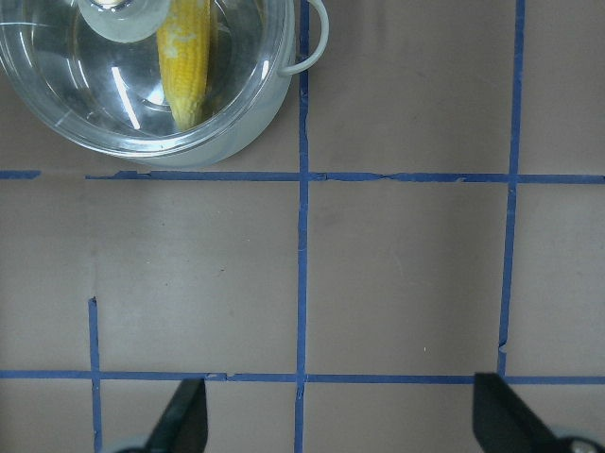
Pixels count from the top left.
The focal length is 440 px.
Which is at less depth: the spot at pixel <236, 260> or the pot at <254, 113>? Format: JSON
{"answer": "pot at <254, 113>"}
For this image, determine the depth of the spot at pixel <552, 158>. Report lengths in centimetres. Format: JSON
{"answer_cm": 49.3}
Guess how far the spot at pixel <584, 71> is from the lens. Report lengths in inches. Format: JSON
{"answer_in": 19.0}
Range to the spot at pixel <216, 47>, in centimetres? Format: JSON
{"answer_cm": 44.9}
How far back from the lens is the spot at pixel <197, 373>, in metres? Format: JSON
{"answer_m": 0.520}
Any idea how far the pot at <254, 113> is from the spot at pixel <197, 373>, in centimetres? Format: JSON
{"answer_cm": 31.7}
